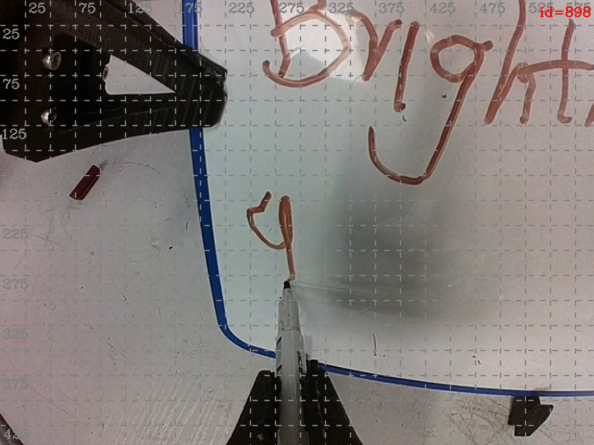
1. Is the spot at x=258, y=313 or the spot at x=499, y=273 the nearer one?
The spot at x=499, y=273
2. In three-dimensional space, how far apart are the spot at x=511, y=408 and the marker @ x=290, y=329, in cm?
18.3 cm
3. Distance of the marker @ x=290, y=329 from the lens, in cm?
11.1 cm
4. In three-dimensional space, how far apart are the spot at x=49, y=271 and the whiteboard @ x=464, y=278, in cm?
33.6 cm
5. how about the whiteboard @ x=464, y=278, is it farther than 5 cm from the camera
Yes
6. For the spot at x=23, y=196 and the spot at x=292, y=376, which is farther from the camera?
The spot at x=23, y=196
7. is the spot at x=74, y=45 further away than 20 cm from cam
No
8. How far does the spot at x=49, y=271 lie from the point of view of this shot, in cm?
25.1 cm
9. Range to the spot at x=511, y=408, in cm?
15.7 cm
